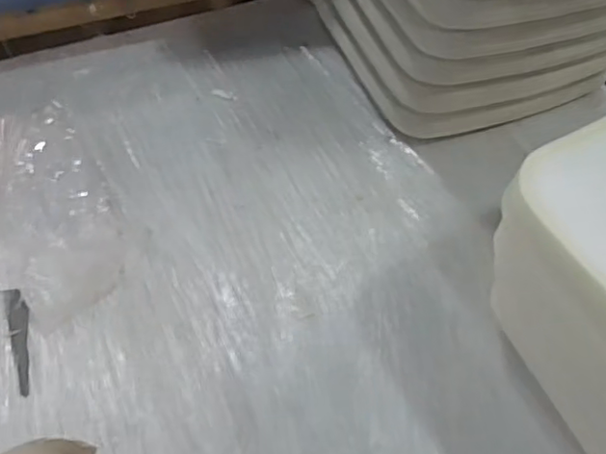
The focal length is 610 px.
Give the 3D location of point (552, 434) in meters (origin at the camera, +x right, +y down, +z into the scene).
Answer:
(0.302, 0.246, 0.797)

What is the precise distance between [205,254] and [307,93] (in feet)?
1.186

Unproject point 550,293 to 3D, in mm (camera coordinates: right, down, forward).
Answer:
(268, 69, 690)

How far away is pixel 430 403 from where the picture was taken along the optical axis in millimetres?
820

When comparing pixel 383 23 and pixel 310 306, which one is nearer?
pixel 310 306

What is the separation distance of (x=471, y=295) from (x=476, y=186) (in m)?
0.212

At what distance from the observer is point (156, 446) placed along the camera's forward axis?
786 mm

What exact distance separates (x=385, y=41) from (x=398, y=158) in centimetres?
19.6

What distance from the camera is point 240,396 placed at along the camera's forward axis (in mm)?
815

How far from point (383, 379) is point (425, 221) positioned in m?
0.260

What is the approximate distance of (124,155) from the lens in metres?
1.014

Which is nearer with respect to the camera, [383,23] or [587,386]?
[587,386]

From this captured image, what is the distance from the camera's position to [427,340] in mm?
869

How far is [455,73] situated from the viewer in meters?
0.906

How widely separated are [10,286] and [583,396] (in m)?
0.757

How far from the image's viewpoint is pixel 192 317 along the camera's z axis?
2.850 feet

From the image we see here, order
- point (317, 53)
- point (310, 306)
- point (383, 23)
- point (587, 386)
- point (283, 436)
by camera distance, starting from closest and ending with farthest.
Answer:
point (587, 386) → point (283, 436) → point (310, 306) → point (383, 23) → point (317, 53)

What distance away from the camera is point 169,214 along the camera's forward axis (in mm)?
960

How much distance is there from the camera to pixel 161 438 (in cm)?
79.0

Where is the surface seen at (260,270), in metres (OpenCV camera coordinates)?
(-0.063, 0.061, 0.908)

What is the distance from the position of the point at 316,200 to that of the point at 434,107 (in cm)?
24.0

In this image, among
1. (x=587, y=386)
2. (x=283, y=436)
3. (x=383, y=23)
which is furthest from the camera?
(x=383, y=23)

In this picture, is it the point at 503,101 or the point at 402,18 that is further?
the point at 503,101
